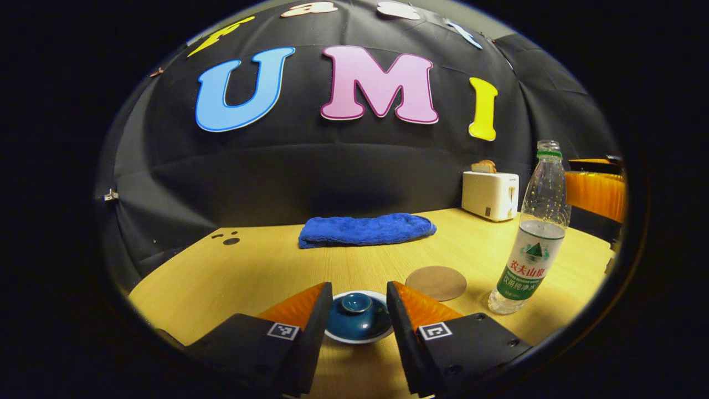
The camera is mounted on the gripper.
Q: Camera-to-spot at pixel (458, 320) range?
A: 6.1 centimeters
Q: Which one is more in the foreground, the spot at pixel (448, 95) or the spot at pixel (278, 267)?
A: the spot at pixel (278, 267)
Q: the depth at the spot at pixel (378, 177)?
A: 52.1 centimeters
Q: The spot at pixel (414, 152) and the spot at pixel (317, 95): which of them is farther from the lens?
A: the spot at pixel (414, 152)
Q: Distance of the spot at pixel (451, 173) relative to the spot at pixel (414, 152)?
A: 17.4 centimeters
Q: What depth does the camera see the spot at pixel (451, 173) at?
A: 55.9 centimeters
